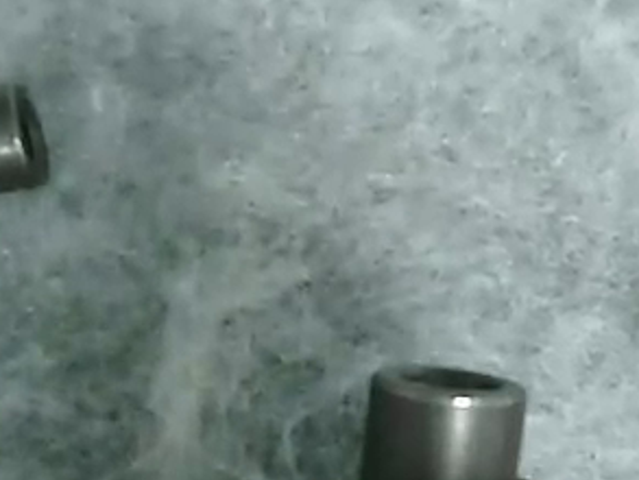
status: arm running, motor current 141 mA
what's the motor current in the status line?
141 mA

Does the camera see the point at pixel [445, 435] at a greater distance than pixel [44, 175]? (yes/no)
no

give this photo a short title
metal cylinders on mottled grey

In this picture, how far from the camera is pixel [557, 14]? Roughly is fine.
I'd say 20 centimetres.

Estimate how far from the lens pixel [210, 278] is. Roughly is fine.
Roughly 18 centimetres.

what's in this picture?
two shiny dark metal hollow cylinders, both cut off by the frame edges, against a mottled grey-green surface.

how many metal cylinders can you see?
there are two metal cylinders in view.

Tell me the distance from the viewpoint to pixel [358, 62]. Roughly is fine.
Close to 19 centimetres.

